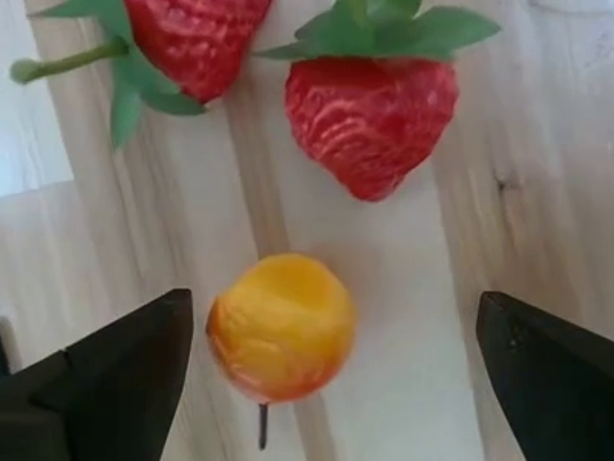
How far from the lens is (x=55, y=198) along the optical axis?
0.127 m

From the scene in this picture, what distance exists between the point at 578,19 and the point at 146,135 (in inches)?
3.80

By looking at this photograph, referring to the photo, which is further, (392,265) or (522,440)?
(392,265)

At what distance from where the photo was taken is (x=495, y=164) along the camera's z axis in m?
0.108

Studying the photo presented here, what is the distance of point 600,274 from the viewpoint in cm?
10.9

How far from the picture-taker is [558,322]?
0.089 meters

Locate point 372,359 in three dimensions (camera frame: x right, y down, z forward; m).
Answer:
(0.016, 0.031, 0.122)

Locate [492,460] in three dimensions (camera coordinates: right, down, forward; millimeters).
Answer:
(45, 55, 122)

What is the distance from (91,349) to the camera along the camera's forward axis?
0.243 ft

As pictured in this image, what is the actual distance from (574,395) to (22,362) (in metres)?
0.138

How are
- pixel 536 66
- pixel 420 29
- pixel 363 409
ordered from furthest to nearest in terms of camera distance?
pixel 363 409, pixel 536 66, pixel 420 29

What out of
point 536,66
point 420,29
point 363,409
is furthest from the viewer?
point 363,409

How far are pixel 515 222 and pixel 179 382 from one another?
0.078 metres

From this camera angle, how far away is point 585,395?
75mm

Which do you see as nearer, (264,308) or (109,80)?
(264,308)

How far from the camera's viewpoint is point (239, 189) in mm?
119

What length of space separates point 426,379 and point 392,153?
0.060 metres

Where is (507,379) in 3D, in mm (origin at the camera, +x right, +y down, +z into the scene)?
(38, 28, 95)

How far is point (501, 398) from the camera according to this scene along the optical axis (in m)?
0.098

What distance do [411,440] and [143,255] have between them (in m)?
0.082

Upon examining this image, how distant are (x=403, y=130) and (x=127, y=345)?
5.7 centimetres

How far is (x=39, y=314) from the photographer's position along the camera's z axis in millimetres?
136
